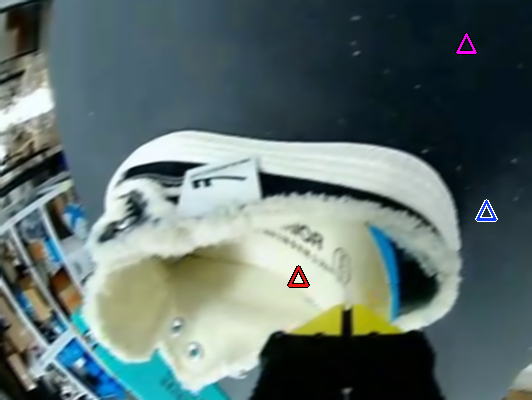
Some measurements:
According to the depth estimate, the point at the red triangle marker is 140 millimeters from the camera.
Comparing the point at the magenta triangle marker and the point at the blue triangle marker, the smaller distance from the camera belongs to the point at the magenta triangle marker.
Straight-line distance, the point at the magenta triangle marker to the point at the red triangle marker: 135 millimeters.
